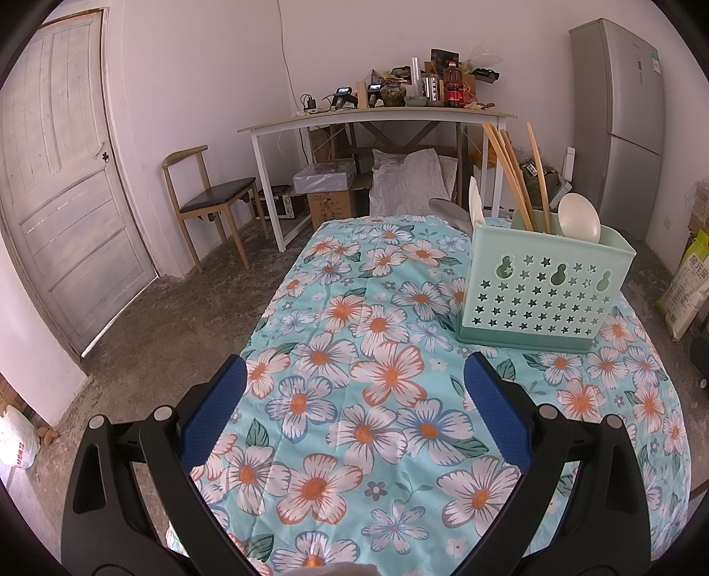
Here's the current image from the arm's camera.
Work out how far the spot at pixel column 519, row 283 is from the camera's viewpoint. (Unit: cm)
22.5 cm
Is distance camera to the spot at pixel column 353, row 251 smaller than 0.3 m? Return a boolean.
False
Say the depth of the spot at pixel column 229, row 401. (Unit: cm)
8.4 cm
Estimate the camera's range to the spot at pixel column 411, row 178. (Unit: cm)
145.7 cm
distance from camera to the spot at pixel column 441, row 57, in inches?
49.9 in
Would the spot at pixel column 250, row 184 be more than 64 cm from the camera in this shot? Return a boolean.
True
